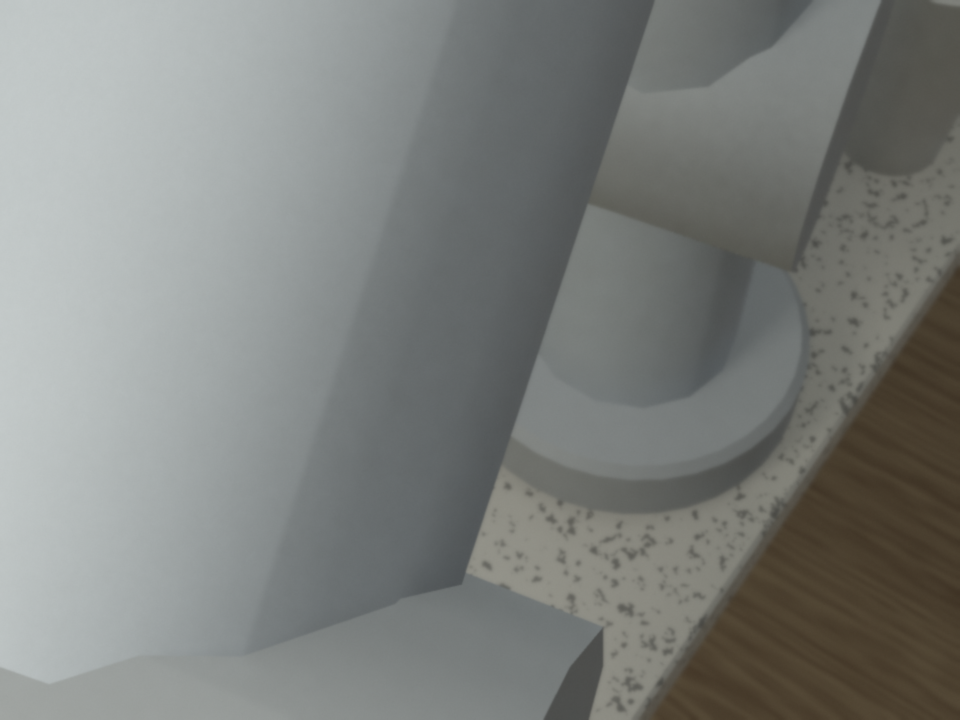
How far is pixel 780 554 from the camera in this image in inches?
63.93

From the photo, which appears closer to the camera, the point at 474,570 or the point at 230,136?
the point at 230,136

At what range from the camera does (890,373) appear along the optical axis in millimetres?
1749

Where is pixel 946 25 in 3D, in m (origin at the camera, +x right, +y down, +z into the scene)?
(0.187, -0.134, 0.643)

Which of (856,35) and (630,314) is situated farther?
(630,314)

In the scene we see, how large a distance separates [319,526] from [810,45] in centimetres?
32.2

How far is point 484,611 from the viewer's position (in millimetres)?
196

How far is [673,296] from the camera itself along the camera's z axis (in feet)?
1.841

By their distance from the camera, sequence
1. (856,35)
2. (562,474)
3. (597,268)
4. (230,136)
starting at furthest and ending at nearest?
(562,474) > (597,268) > (856,35) > (230,136)

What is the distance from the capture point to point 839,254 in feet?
2.322

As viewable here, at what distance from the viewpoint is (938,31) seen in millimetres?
647

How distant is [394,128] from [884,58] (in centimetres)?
54.1

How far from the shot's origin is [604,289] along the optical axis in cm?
56.4

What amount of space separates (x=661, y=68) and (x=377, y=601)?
1.000 feet

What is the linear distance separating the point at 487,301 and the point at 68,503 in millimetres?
52

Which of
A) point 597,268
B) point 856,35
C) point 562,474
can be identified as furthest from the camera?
point 562,474

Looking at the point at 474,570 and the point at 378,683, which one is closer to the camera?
the point at 378,683

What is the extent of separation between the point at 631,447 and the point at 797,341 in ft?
0.279

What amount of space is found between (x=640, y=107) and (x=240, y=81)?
12.52 inches

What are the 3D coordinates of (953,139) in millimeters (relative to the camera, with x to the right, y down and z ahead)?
(221, -103, 747)

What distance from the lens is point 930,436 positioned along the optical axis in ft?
5.593

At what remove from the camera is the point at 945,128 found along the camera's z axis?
0.711m

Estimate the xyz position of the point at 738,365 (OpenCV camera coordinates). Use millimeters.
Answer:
(102, 2, 632)
